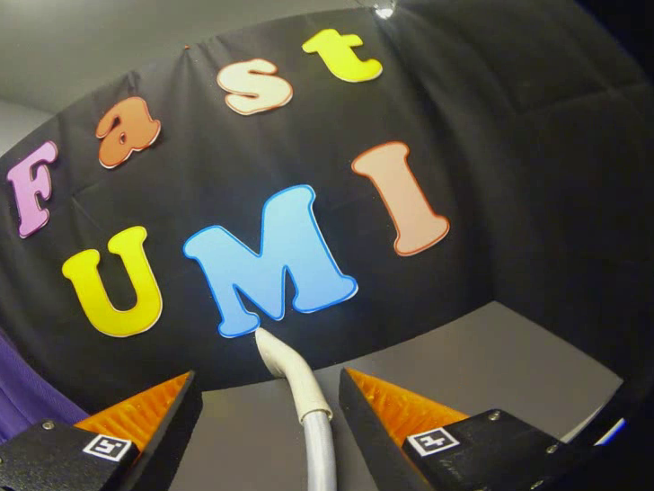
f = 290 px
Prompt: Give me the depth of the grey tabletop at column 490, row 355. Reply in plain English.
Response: Roughly 318 mm.

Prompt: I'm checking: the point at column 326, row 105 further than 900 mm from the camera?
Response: Nope

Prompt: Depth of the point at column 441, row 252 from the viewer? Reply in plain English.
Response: The point at column 441, row 252 sits about 702 mm away.

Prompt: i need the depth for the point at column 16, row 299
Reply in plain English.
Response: Depth: 503 mm.

